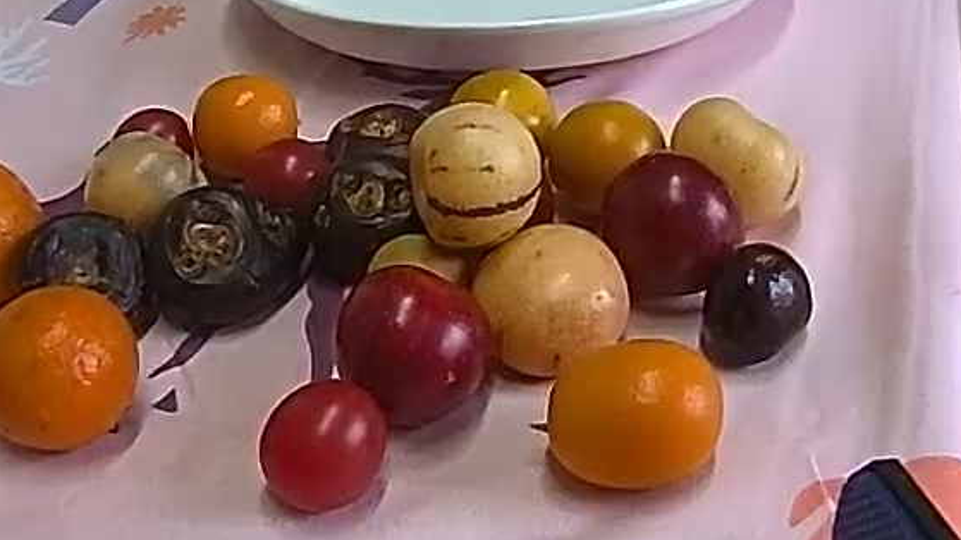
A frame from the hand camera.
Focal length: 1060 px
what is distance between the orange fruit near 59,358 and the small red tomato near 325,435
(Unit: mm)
I get 73 mm.
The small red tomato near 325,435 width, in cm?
Around 3.1 cm, I'd say.
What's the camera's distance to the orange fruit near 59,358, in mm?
Somewhere near 255 mm.
